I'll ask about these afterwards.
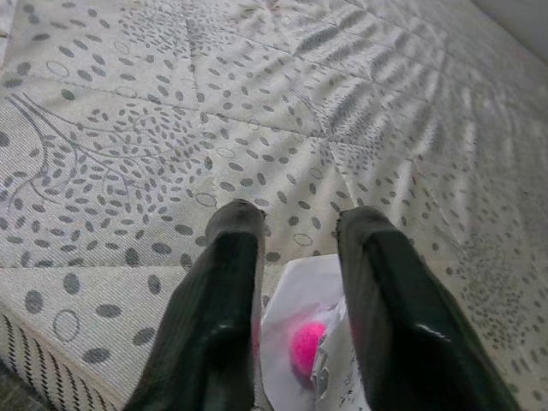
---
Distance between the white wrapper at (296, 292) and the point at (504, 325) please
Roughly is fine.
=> ~17 centimeters
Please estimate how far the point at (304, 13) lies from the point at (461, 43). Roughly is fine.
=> ~45 centimeters
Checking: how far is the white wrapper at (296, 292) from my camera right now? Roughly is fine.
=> ~18 centimeters
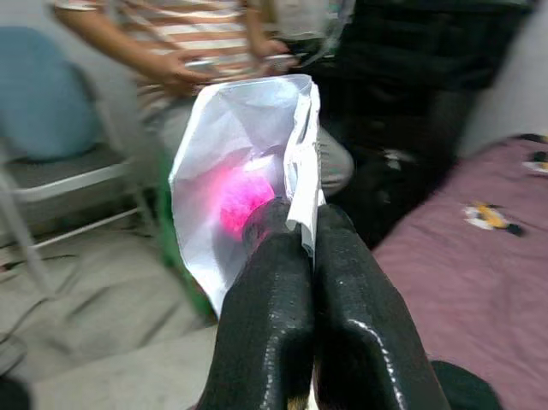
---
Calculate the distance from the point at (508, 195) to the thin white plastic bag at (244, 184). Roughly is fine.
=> ~93 centimeters
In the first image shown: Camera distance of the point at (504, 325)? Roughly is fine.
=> ~25 centimeters
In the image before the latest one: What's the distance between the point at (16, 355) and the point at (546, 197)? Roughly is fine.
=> ~53 centimeters
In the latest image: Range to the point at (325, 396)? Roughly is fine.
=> ~7 centimeters
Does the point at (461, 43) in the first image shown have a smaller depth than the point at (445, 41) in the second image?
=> Yes
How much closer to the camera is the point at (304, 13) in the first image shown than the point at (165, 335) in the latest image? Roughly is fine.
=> 63 centimeters
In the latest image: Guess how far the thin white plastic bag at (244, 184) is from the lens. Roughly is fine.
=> ~12 centimeters
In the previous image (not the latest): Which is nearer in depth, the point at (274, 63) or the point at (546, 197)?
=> The point at (274, 63)
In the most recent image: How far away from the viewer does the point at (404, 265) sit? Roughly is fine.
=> ~63 centimeters
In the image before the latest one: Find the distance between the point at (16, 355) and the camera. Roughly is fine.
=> ~11 centimeters
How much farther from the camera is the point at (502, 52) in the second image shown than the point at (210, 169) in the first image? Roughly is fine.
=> 75 centimeters
